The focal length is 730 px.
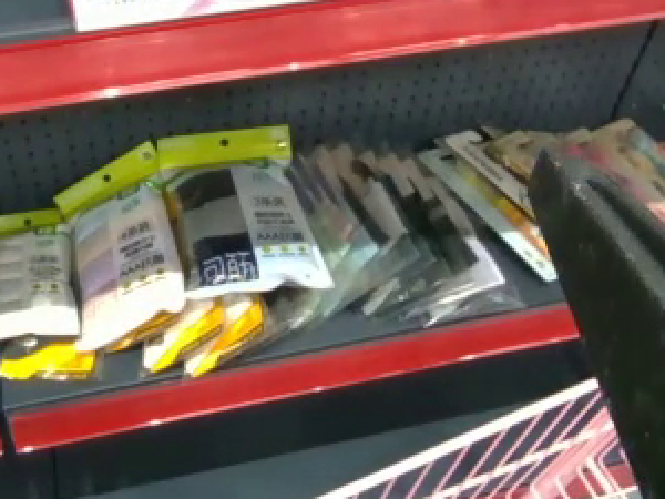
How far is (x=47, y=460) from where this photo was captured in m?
1.04

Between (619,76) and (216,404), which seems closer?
(216,404)

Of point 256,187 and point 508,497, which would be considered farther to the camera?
point 508,497

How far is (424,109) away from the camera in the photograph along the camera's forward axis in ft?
3.27

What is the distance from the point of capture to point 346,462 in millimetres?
1171

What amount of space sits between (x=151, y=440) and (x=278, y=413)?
201mm

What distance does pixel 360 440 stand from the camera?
1200mm

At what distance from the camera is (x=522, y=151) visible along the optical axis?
1027 millimetres

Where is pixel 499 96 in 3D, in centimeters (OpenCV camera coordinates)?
(21.9, -20.7, 103.4)

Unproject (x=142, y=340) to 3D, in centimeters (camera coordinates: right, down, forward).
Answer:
(-20.1, 9.8, 75.4)

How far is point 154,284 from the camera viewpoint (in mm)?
724

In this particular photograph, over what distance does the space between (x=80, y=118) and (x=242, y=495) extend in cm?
61.9

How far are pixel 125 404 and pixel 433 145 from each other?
1.820 feet

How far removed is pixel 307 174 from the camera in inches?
35.52

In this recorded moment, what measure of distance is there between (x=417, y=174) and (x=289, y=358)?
1.099 feet

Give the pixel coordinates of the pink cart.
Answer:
[482,477]

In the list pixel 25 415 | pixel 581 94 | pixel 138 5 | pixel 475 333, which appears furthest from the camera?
pixel 581 94

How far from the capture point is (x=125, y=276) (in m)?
0.74
